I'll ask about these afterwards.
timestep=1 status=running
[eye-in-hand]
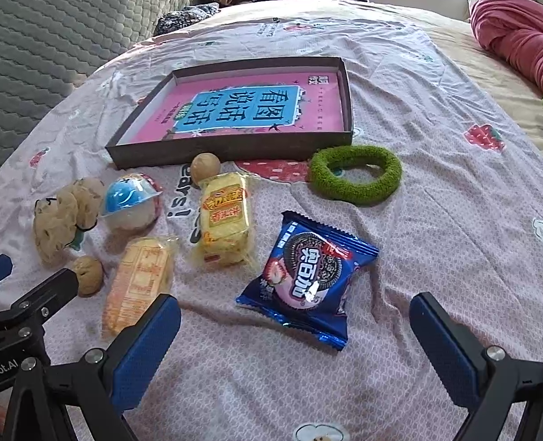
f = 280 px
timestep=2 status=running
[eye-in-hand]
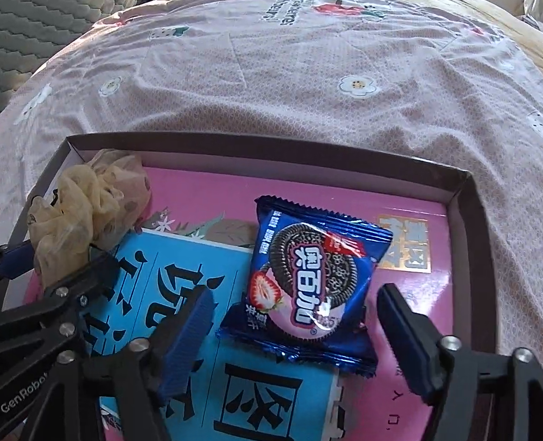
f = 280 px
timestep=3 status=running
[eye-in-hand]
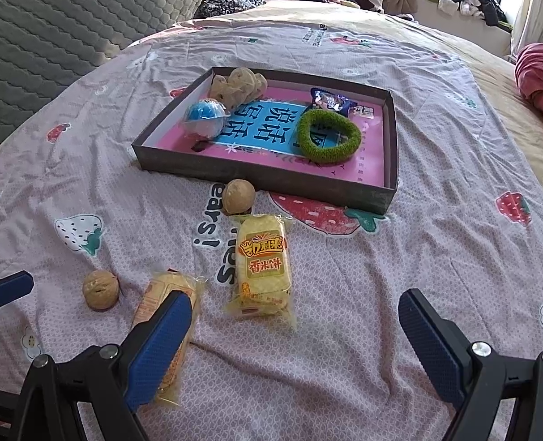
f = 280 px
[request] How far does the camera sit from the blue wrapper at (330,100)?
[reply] 0.345 m.
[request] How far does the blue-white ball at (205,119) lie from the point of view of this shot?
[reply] 0.289 m.
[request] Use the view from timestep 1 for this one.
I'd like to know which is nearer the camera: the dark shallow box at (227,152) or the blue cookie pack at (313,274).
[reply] The blue cookie pack.
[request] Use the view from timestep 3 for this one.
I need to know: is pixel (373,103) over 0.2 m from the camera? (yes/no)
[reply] Yes.
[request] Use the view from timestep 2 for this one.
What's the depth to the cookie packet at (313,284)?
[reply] 0.110 m.
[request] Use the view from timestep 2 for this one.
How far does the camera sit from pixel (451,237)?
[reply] 0.135 m.
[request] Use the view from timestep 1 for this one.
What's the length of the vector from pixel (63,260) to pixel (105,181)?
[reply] 0.118 m.
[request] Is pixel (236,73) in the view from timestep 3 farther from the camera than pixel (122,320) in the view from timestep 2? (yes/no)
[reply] Yes.
